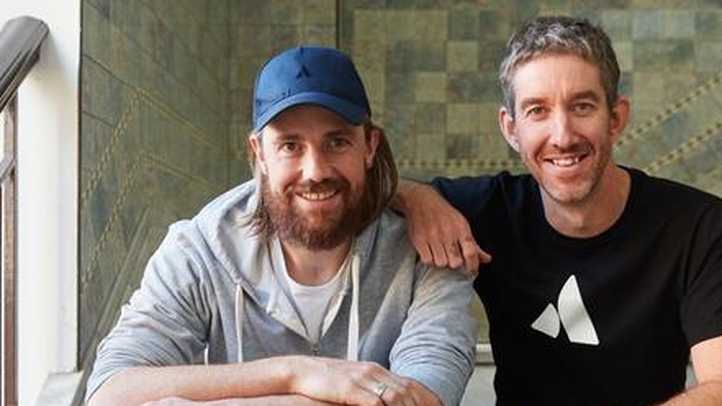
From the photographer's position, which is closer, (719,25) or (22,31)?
(22,31)

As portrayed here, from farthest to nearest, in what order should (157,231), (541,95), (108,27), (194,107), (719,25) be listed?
(719,25)
(194,107)
(157,231)
(108,27)
(541,95)

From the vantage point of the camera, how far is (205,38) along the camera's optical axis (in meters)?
4.16

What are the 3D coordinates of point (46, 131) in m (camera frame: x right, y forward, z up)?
(-0.64, 2.21, 0.15)

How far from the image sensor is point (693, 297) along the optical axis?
1782 mm

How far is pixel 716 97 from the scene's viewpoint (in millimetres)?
4712

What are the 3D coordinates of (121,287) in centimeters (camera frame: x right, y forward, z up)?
(-57, 257, -20)

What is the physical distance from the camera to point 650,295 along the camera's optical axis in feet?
5.98

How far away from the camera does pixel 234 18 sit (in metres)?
4.80

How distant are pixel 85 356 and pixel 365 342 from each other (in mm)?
733

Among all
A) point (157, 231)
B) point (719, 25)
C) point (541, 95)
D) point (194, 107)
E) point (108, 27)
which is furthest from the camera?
point (719, 25)

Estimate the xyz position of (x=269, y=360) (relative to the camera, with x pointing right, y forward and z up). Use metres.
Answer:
(-0.15, 1.69, -0.25)

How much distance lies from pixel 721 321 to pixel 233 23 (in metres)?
3.43

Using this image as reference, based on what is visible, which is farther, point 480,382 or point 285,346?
point 480,382

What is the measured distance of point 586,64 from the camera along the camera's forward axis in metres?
1.84

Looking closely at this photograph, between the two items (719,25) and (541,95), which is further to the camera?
(719,25)

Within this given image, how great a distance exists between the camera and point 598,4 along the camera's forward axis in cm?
470

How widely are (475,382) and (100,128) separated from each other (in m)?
1.15

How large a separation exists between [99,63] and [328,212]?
2.72ft

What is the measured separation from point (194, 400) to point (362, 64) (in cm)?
330

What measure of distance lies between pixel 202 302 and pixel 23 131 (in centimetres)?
64

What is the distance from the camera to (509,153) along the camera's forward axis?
189 inches

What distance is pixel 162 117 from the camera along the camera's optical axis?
316 centimetres
